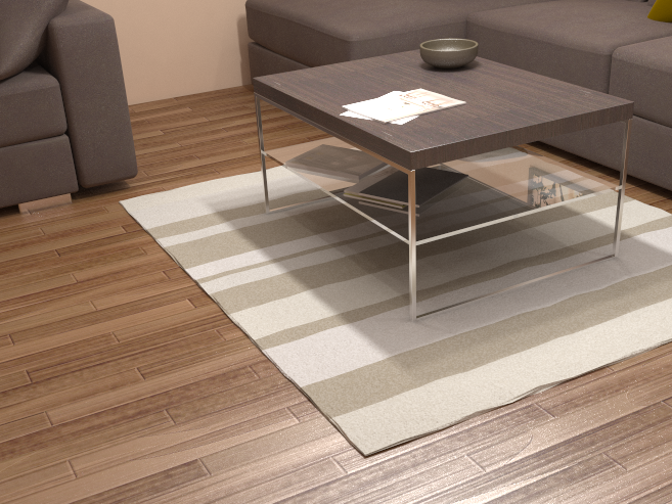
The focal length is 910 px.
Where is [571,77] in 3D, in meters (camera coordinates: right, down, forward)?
(1.02, -0.75, 3.96)

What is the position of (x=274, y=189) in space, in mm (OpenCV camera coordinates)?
(-266, -269, 3966)

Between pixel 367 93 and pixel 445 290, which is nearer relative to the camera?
pixel 445 290

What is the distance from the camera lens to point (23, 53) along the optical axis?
11.9 feet

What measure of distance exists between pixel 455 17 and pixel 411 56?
963mm

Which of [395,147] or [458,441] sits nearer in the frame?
[458,441]

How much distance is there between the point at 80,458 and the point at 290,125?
2.89 m

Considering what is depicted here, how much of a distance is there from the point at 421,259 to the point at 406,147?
0.70m

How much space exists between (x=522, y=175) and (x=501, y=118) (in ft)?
1.36

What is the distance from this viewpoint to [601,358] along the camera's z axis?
258 cm

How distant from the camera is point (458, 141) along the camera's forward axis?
2.67 m

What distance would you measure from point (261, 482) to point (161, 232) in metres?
1.65

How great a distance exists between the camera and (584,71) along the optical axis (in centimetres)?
388

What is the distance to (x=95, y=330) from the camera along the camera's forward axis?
114 inches

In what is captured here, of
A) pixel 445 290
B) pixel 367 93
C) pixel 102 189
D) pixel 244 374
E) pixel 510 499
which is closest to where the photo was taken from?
pixel 510 499

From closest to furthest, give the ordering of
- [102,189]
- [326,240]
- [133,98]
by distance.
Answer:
[326,240] < [102,189] < [133,98]

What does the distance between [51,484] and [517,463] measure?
1.13m

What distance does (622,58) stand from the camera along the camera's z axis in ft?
12.1

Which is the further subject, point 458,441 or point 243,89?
point 243,89

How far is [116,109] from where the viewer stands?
389cm

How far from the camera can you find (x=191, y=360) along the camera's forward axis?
269 cm

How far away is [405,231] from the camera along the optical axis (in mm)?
2815

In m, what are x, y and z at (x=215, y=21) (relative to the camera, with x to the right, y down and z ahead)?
(-0.72, -1.36, 5.49)
